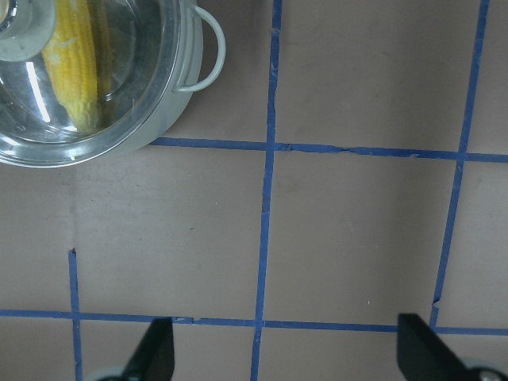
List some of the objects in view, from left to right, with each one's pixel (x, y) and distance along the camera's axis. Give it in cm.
1. yellow corn cob: [69, 57]; 33.8 cm
2. pot with glass lid: [81, 80]; 35.0 cm

